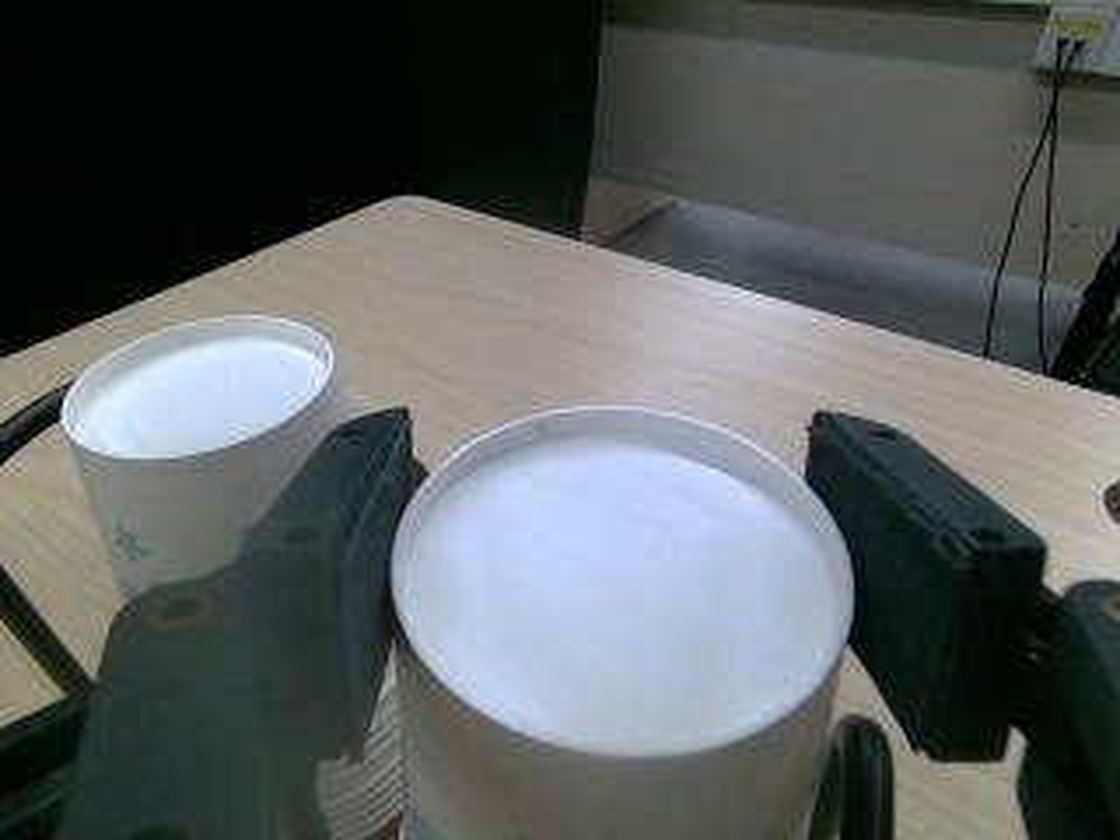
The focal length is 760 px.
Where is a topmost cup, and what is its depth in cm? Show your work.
Location: (621, 607)
Edges: (400, 623), (848, 623)
Size in pixels = 848 - 400 = 448 px
True size ~ 4.6 cm
Depth = focal length * true size / size in pixels = 760 * 4.6 / 448 = 7.8 cm
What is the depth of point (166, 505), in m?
0.14
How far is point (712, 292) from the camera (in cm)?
47.8
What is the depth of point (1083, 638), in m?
0.06
